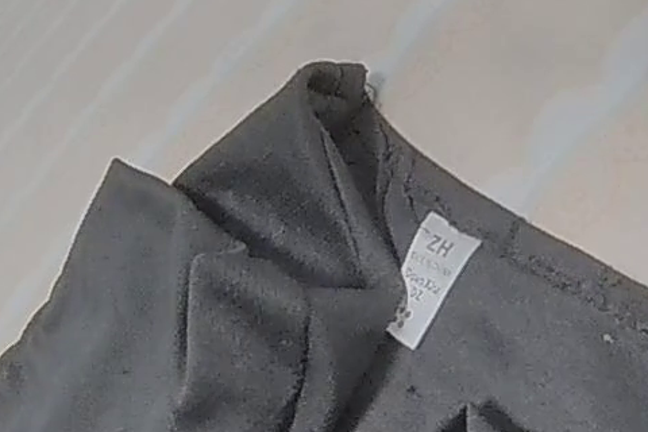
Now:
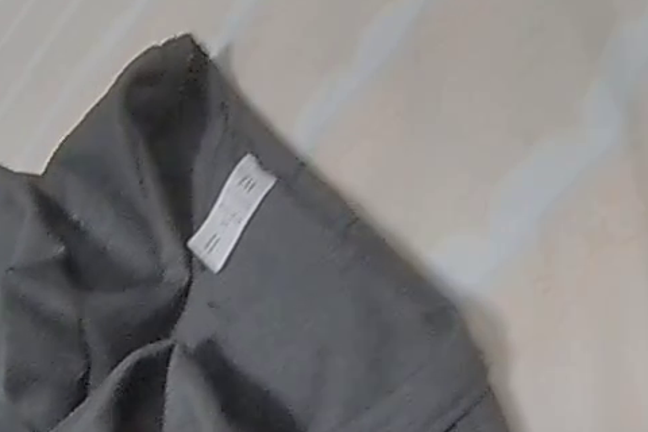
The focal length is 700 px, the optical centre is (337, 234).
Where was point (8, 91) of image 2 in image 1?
[14, 196]
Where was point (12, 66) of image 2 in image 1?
[19, 168]
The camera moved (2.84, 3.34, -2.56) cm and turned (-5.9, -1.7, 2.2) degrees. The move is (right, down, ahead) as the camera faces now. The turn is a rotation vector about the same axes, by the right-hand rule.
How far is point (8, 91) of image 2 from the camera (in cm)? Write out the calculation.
Same point in image 1: (14, 196)
Lens distortion: too large to triangulate
Depth ≈ 38.4 cm
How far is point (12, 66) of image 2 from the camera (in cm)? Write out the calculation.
Same point in image 1: (19, 168)
Lens distortion: too large to triangulate
Depth ≈ 39.7 cm
